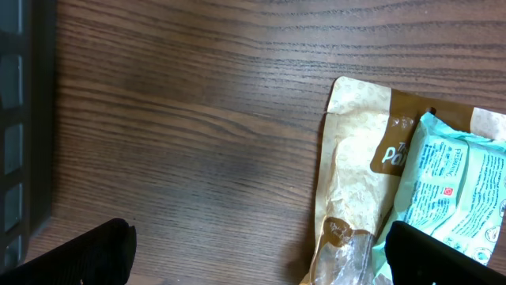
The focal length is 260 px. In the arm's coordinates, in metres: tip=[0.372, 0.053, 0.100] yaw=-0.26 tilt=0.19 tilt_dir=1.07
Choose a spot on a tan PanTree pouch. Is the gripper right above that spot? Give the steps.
Tan PanTree pouch: at (375, 113)
Going straight down, the gripper lands at: (246, 149)
Gap right in the picture ≈ 0.095 m
Gap up in the picture ≈ 0.029 m
Picture right, in the arm's axes = (cos(yaw), sin(yaw)) = (cos(-0.26), sin(-0.26)) = (0.966, -0.257)
Picture up, in the arm's axes = (-sin(yaw), cos(yaw)) = (0.257, 0.966)
Move = gap right * picture right + gap up * picture up = 0.095 * (0.966, -0.257) + 0.029 * (0.257, 0.966) = (0.099, 0.004) m
Goal = tip + move = (0.372, 0.053) + (0.099, 0.004) = (0.471, 0.057) m
Length of the move = sqrt(0.099^2 + 0.004^2) = 0.099 m
Lined up (within 0.02 m)? 0.099 >= 0.02, so no
